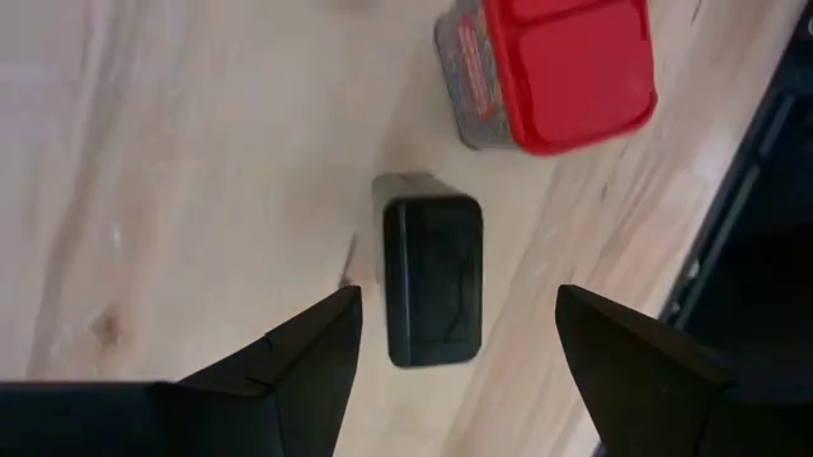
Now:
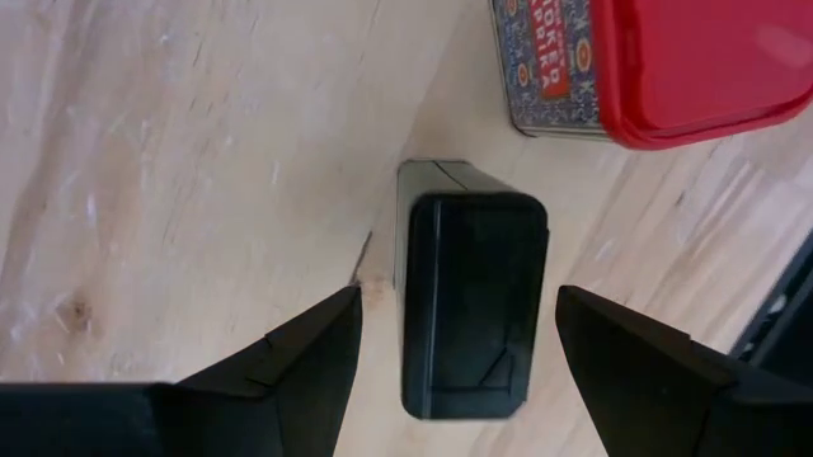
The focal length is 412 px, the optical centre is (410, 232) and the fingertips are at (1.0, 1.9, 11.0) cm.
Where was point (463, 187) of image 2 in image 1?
[420, 192]
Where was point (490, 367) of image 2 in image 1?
[452, 323]
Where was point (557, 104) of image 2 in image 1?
[488, 127]
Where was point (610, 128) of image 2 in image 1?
[520, 145]
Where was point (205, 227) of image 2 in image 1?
[214, 245]
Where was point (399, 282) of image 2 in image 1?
[380, 275]
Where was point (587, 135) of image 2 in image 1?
[513, 148]
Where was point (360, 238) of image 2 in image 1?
[345, 243]
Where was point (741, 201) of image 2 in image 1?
[653, 187]
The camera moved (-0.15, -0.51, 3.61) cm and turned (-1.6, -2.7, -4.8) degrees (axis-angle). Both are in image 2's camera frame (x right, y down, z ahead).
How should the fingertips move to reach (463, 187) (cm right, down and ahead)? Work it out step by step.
Same point in image 1: (420, 192)
Lens distortion: small
With the camera's turn undone = (420, 192) rotated by (1.6, 2.7, 4.8) degrees = (443, 182)
Disparity in x = 443 - 463 = -20 px
Pixels from centre = 443 - 410 = 33 px
Depth = (focal length * move right - pixels from centre * move ahead) / disparity = (412 * (-0.15) - 33 * 3.61) / (-20) = (-61.8 - 119.13) / (-20) = -180.93 / (-20) = 9.0 cm
Right of the camera = (x - centre x) * depth / focal length = (463 - 410) * 9.0 / 412 = 1.2 cm
Down from the camera = (y - centre y) * depth / focal length = (187 - 232) * 9.0 / 412 = -1.0 cm
Offset = (right, down, depth) - fingertips = (1.2, -1.0, 9.0) - (1.0, 1.9, 11.0) = (0.2, -2.9, -2.0) cm
Would the fingertips close on that exact spot? no
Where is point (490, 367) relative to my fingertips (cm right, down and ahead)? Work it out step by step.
Same point in image 1: (452, 323)
Lens distortion: small
With the camera's turn undone = (452, 323) rotated by (1.6, 2.7, 4.8) degrees = (464, 315)
Disparity in y = 315 - 367 = -52 px
Pixels from centre = 315 - 232 = 83 px
Depth = (focal length * move down - pixels from centre * move ahead) / disparity = (412 * (-0.51) - 83 * 3.61) / (-52) = (-210.12 - 299.63) / (-52) = -509.75 / (-52) = 9.8 cm
Right of the camera = (x - centre x) * depth / focal length = (490 - 410) * 9.8 / 412 = 1.9 cm
Down from the camera = (y - centre y) * depth / focal length = (367 - 232) * 9.8 / 412 = 3.2 cm
Offset = (right, down, depth) - fingertips = (1.9, 3.2, 9.8) - (1.0, 1.9, 11.0) = (0.9, 1.3, -1.2) cm
Would the fingertips close on that exact spot? yes
